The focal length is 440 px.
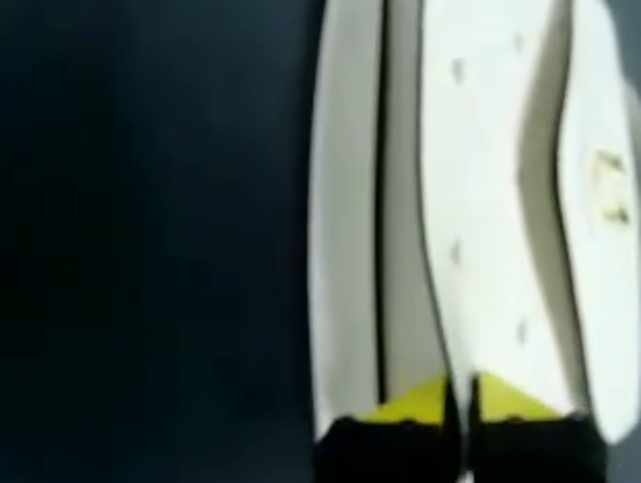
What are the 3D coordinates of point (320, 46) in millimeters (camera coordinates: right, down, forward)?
(-3, -69, 149)

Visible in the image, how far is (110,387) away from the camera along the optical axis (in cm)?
11.2

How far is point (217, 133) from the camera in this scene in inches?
5.21

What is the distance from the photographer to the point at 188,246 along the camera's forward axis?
4.99 inches

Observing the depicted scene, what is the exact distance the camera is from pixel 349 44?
0.491 ft

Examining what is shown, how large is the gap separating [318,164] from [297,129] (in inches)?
0.55

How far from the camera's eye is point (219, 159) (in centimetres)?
13.2

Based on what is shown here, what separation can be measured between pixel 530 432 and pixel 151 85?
0.134m

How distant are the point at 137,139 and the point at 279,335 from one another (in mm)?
73

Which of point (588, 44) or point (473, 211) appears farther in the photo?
point (588, 44)

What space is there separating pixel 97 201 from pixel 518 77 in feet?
0.436

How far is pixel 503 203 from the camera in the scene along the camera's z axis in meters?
0.116

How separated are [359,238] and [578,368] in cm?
8.7

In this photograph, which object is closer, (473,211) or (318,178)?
(473,211)

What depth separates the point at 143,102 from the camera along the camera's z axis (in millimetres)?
122

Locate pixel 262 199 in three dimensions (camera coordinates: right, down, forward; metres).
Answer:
(-0.018, -0.013, 0.138)

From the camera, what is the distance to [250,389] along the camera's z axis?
0.131 meters

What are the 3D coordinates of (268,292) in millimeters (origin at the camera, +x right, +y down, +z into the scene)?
(-16, 16, 136)

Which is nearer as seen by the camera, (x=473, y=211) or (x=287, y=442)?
(x=473, y=211)

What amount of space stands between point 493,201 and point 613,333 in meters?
0.071

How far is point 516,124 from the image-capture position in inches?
4.71
